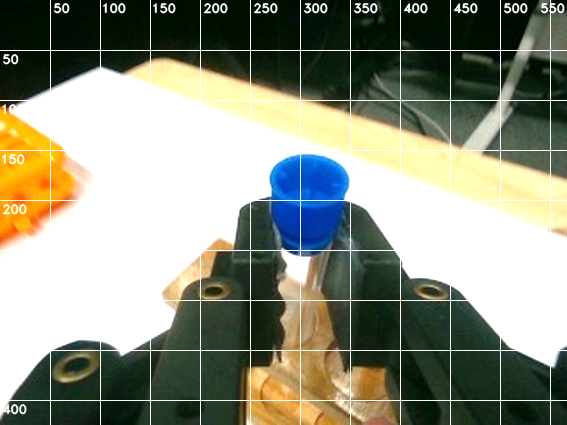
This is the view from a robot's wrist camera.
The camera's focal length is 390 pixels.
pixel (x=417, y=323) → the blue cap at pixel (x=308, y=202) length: 2.7 centimeters
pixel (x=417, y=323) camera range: 6.2 centimeters
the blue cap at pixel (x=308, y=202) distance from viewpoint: 7.1 centimeters
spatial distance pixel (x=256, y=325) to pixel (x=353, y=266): 2.3 centimeters
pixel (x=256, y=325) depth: 7.9 centimeters
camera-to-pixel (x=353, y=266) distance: 7.5 centimeters
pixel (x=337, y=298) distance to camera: 8.3 centimeters
